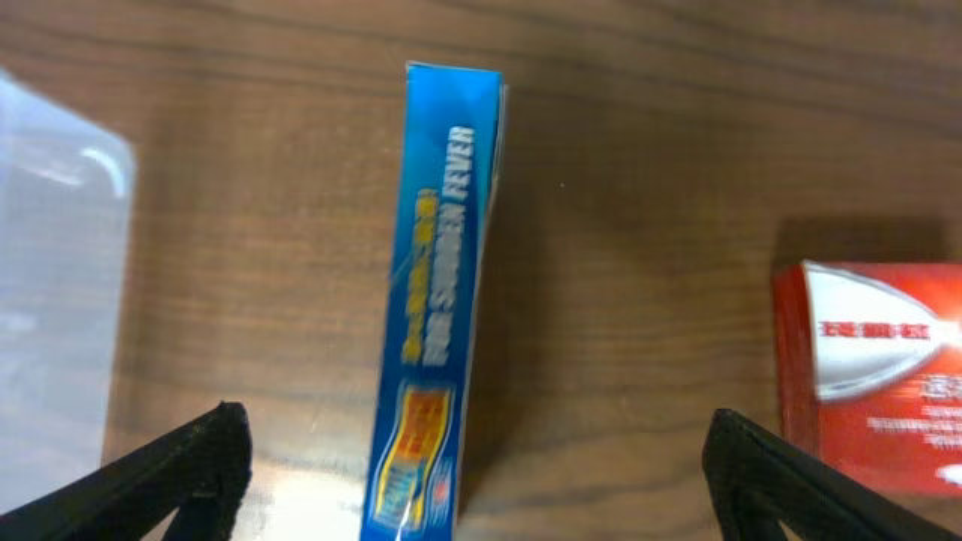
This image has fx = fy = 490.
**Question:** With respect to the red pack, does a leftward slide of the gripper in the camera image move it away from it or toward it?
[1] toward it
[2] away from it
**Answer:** 2

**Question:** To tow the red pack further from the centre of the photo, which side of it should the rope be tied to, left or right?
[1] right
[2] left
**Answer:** 1

